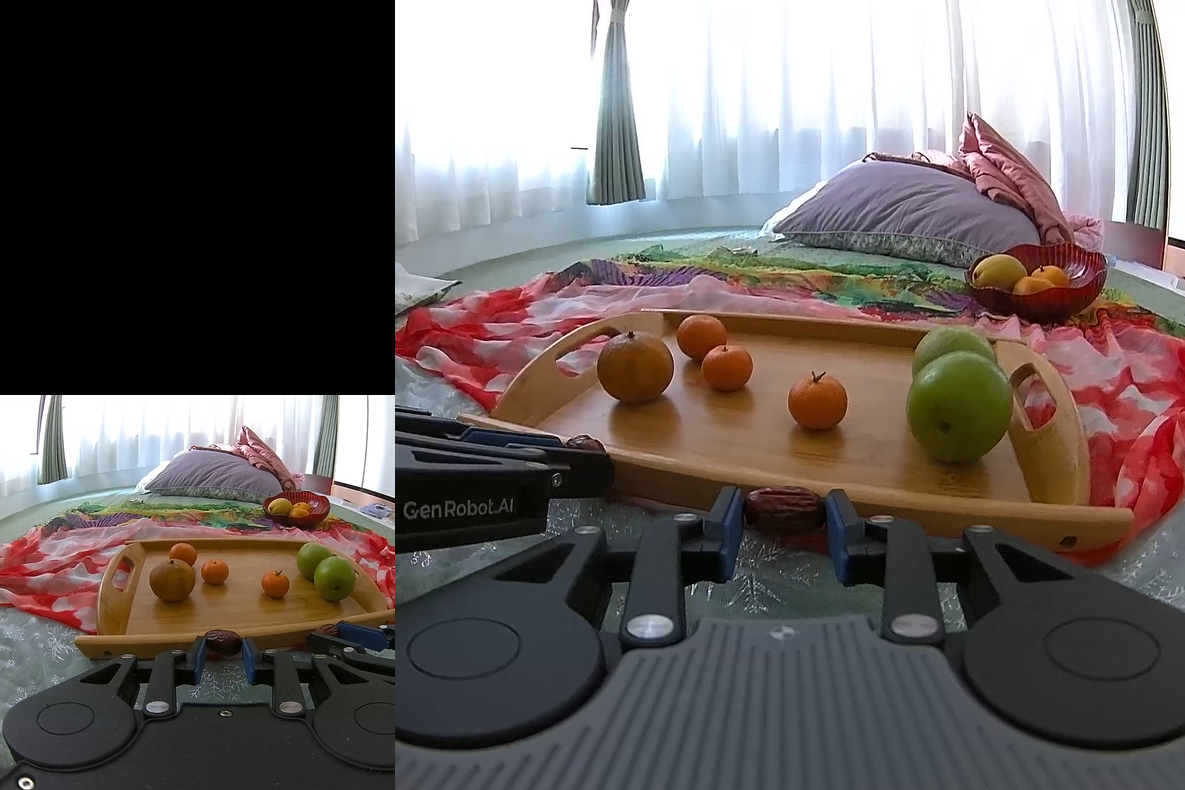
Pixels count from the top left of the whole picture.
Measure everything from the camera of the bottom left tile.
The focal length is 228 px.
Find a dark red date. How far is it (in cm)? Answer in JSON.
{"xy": [222, 642], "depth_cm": 14.6}
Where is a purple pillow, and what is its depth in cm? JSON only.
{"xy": [214, 476], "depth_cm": 96.8}
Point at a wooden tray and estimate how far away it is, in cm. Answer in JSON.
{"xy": [227, 614], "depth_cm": 25.0}
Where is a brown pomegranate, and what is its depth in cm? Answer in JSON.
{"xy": [172, 581], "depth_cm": 23.9}
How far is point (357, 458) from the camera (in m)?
1.251
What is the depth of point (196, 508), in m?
0.749
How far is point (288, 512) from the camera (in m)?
0.645
